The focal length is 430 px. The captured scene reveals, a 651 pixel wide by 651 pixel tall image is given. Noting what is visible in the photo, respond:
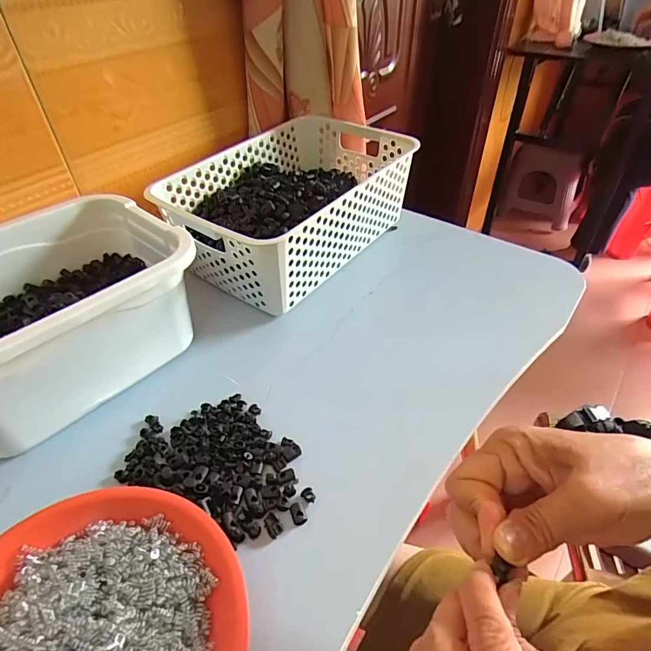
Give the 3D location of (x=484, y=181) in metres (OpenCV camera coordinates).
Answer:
(0.609, -0.553, 1.664)

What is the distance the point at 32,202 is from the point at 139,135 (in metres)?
0.144

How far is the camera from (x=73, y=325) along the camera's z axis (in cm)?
32.8

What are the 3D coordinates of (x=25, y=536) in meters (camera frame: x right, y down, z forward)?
(-0.207, 0.145, 0.299)

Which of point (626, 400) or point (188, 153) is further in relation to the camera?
point (626, 400)

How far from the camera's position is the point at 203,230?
437 millimetres

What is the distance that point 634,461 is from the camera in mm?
217

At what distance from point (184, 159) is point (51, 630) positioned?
51.1cm

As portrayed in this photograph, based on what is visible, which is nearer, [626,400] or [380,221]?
[380,221]

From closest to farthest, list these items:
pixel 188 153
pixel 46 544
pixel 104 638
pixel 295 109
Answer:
pixel 104 638
pixel 46 544
pixel 188 153
pixel 295 109

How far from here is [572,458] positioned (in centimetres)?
22.3

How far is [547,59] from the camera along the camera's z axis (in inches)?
49.29

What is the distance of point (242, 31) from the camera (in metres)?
0.545

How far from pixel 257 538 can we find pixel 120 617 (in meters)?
0.096

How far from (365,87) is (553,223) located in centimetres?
110.5

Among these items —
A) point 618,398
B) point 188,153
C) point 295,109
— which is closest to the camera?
point 188,153

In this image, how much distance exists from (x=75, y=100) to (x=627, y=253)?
1830 millimetres

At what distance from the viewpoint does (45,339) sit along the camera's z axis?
1.037ft

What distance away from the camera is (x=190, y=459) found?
0.361m

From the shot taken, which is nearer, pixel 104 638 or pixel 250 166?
pixel 104 638

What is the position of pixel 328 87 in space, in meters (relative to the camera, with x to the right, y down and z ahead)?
(0.004, -0.348, 0.633)

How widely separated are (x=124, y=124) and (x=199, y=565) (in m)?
0.462

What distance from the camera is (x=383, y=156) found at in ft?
1.963
